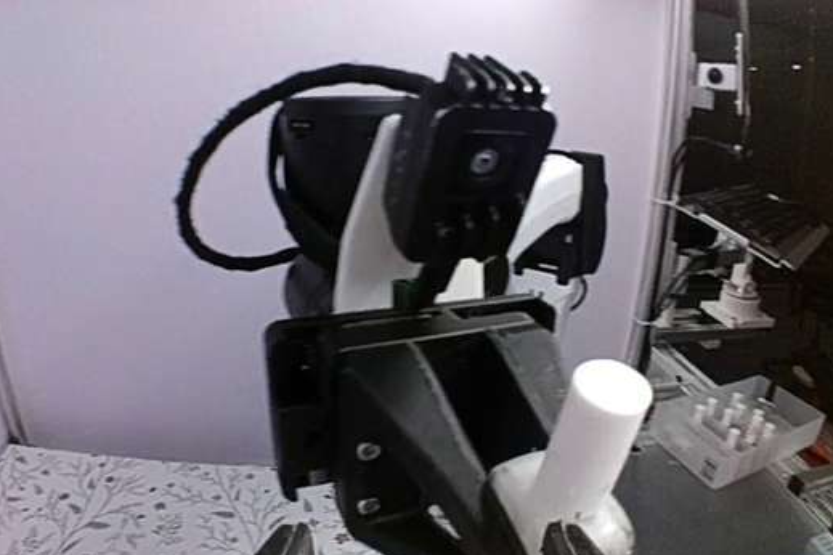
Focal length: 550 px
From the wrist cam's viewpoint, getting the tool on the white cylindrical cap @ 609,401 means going up.
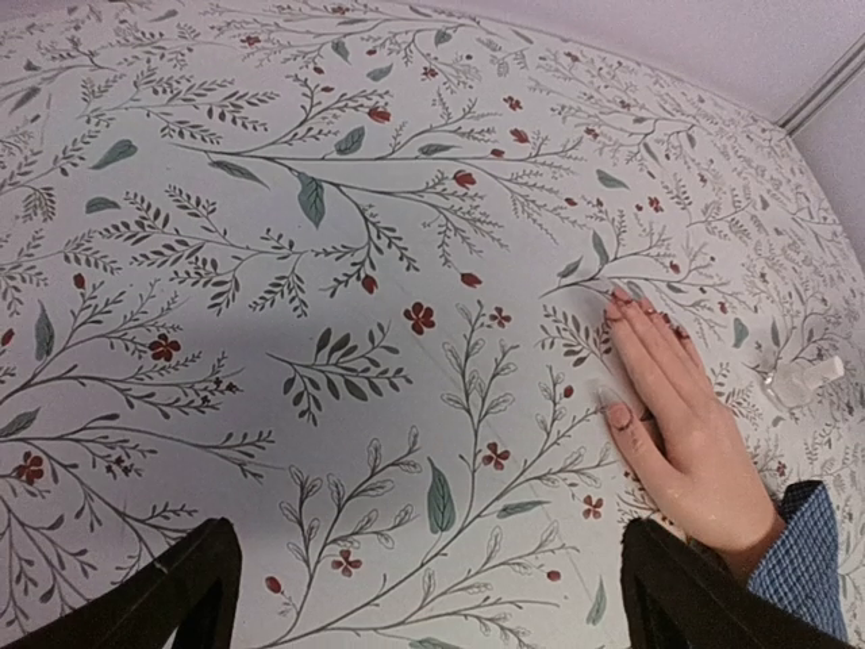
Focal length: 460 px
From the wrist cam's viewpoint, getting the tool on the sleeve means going down.
